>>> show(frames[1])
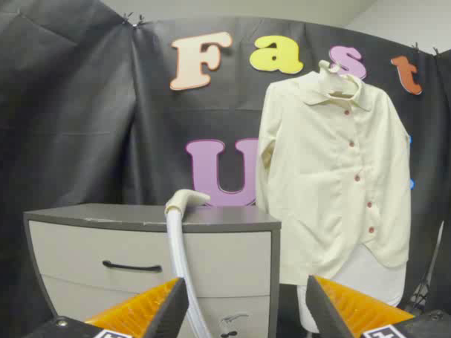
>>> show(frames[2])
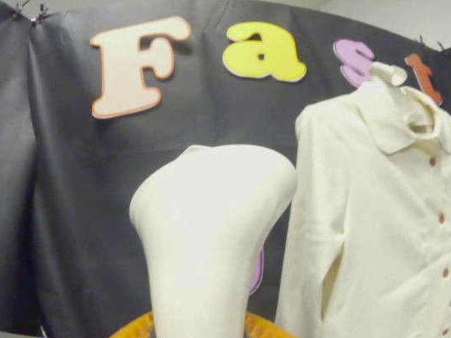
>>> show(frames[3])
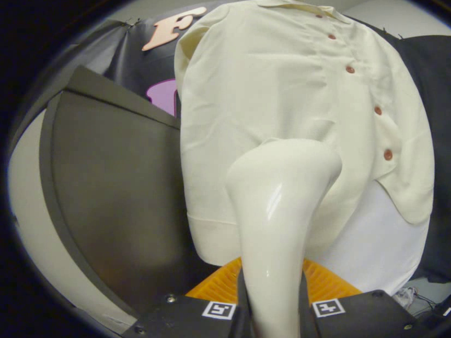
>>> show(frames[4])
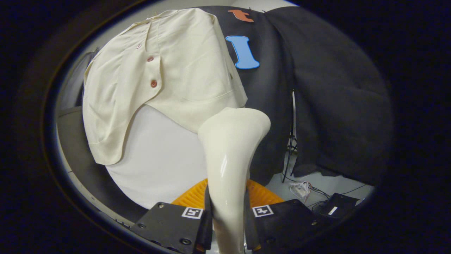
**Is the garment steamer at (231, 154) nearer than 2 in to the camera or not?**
No.

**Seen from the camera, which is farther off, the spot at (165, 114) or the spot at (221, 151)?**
My answer is the spot at (165, 114).

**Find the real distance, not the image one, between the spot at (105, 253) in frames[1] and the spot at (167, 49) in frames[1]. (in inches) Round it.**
Close to 38 in.

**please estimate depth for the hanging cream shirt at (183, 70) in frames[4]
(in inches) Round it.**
7 in from the camera.

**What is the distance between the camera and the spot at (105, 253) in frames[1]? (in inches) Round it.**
The spot at (105, 253) in frames[1] sits about 15 in away.

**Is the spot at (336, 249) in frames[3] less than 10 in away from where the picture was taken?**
Yes.

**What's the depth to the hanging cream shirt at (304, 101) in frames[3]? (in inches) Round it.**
Maybe 7 in.

